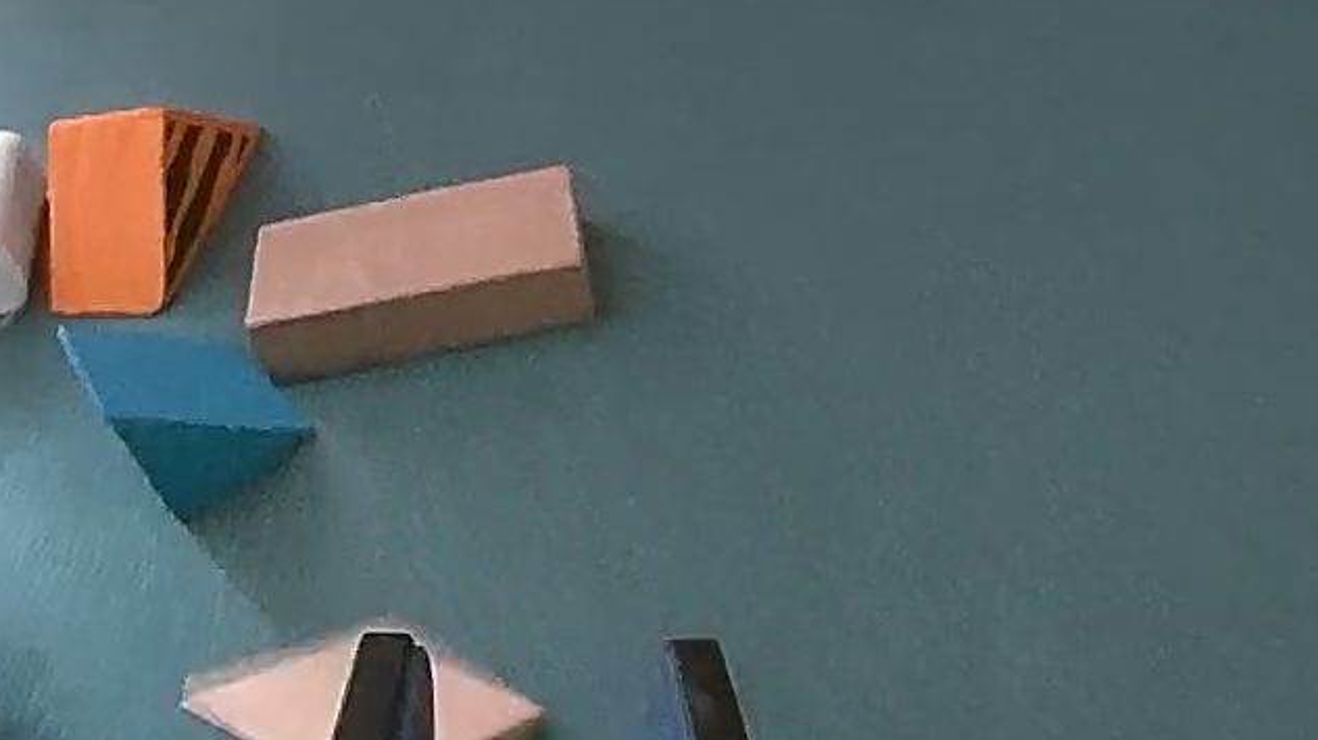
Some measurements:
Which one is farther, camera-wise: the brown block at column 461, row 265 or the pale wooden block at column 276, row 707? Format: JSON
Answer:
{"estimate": "brown block"}
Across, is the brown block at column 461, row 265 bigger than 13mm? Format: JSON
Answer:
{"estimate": true}
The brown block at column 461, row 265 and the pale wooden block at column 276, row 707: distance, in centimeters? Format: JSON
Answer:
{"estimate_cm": 8}
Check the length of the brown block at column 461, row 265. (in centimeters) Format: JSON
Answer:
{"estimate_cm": 6}
